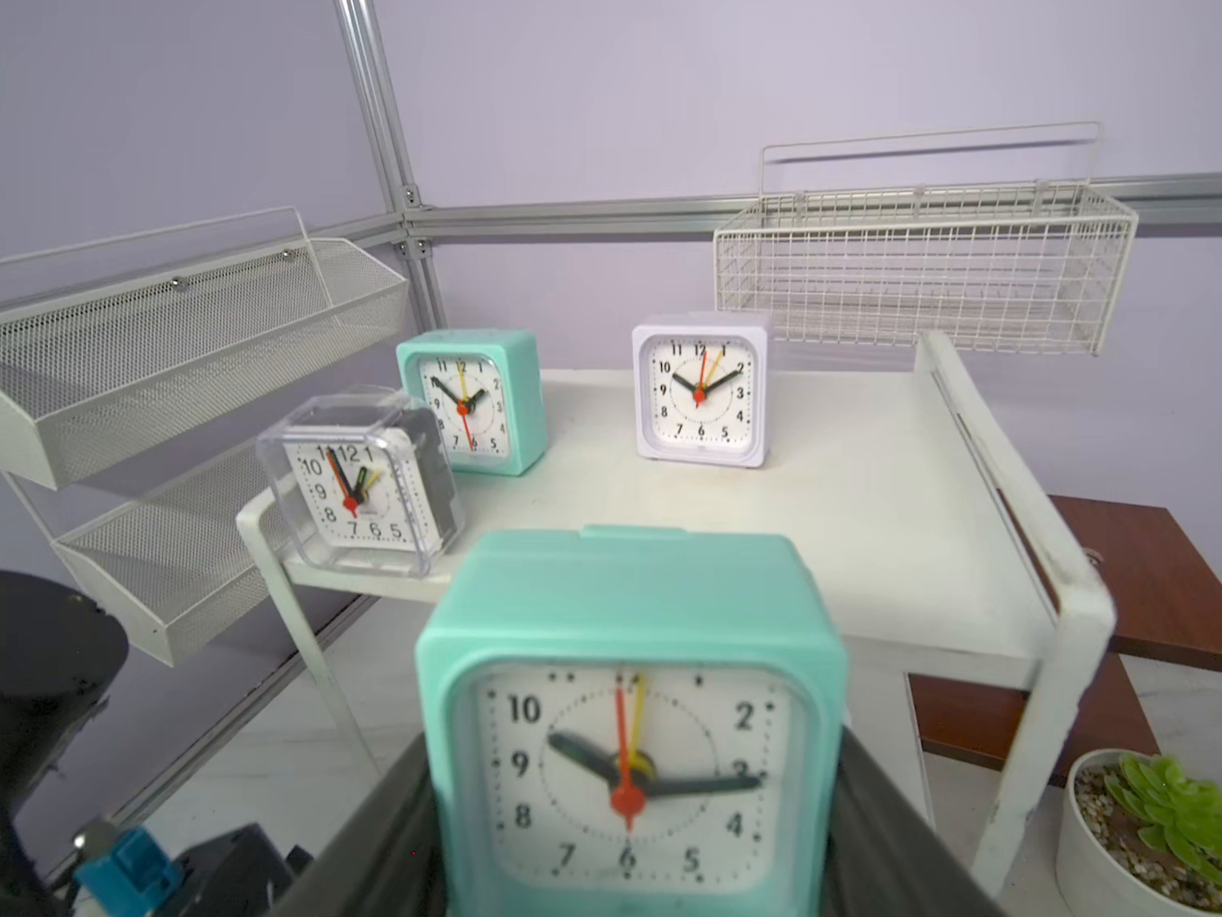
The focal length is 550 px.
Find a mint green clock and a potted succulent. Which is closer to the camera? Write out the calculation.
Mint green clock: pixel (599, 645), depth ≈ 7.1 cm
Potted succulent: pixel (1161, 870), depth ≈ 32.5 cm
Comparison: 7.1 < 32.5
Answer: mint green clock
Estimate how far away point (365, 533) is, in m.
0.218
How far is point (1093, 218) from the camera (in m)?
0.327
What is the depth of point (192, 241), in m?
0.538
